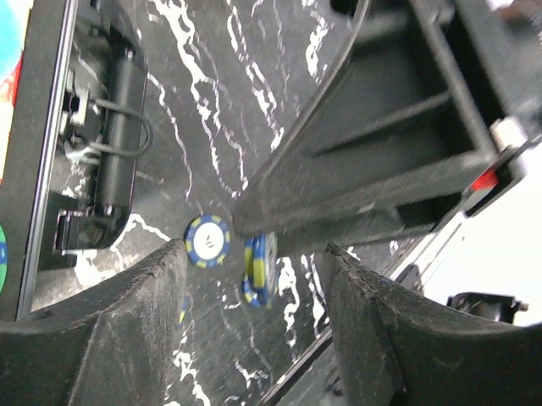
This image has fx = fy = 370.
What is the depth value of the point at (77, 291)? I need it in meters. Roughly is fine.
About 0.21 m.
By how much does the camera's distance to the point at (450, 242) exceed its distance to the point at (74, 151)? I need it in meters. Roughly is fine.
About 0.42 m.
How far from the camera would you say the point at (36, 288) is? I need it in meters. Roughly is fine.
About 0.20 m.
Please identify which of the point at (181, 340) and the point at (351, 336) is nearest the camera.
The point at (351, 336).
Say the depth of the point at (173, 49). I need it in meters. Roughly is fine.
About 0.26 m.
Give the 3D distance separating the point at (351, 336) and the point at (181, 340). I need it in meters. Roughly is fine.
About 0.20 m.
